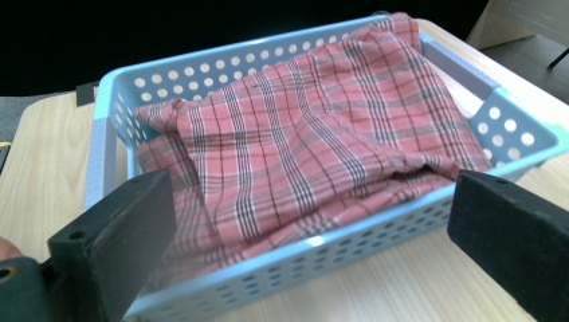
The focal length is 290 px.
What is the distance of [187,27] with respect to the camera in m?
1.222

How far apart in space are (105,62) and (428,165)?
140.4 cm

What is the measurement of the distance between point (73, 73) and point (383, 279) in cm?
146.4

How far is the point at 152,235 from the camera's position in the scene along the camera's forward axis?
0.080 meters

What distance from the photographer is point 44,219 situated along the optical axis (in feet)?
0.836

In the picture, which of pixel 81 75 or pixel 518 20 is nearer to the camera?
pixel 81 75

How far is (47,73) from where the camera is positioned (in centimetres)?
118.7

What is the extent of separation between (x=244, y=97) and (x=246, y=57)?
63mm

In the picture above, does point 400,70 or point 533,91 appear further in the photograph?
point 533,91

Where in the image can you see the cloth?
(316, 134)

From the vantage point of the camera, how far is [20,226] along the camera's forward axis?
0.825 feet

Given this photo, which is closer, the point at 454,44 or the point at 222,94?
the point at 222,94

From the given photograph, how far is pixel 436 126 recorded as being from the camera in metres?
0.225

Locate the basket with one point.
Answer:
[376, 232]

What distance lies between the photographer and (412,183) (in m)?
0.175

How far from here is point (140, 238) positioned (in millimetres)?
74

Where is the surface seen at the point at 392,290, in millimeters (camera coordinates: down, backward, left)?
(93, -208, -78)

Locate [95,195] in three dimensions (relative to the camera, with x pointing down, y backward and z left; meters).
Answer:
(0.020, -0.168, 0.109)

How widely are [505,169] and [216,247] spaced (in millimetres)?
174
